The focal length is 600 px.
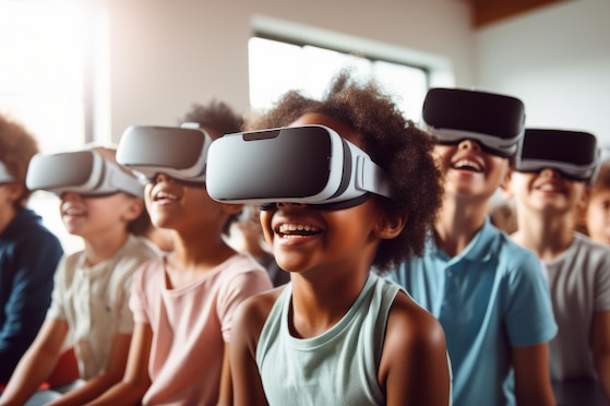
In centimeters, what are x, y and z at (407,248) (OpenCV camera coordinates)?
(10, 5, 60)

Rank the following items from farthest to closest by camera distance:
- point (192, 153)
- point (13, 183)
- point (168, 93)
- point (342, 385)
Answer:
1. point (168, 93)
2. point (13, 183)
3. point (192, 153)
4. point (342, 385)

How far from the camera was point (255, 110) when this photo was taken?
2.12ft

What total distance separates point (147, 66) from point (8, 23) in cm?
35

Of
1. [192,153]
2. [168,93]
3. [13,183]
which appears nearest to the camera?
[192,153]

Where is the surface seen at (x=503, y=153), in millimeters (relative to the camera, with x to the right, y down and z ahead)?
(244, -61, 739)

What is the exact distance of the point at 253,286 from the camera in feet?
2.33

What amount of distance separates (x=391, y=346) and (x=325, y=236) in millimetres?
108

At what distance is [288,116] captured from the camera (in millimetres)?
586

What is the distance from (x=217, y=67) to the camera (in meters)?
1.38

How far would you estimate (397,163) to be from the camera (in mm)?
549

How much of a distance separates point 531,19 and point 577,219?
27.2 inches

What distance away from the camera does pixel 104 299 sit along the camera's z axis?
2.68 ft

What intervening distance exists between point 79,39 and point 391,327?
866 millimetres

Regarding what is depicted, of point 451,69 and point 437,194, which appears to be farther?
point 451,69

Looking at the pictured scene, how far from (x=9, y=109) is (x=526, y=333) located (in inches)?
30.9

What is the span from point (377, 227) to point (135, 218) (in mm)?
432

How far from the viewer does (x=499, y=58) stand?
159 cm

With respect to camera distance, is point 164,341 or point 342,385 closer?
point 342,385

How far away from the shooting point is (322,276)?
0.54 metres

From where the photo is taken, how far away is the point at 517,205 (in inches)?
37.3

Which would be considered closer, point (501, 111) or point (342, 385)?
point (342, 385)

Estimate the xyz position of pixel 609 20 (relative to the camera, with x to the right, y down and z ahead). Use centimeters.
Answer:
(74, -44, 146)
